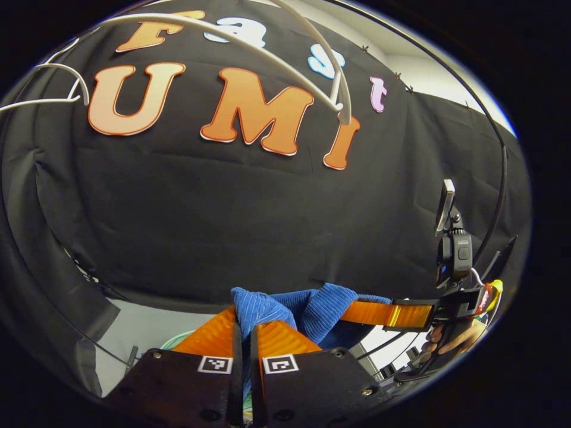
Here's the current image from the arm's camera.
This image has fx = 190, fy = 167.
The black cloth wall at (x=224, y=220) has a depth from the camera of 58.8 centimetres.
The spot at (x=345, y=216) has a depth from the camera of 82.5 centimetres.
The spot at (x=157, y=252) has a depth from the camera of 51.8 centimetres.
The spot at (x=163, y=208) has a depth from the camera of 50.5 centimetres.
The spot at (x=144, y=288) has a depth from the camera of 52.0 centimetres.
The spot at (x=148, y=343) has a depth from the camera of 34.4 centimetres.
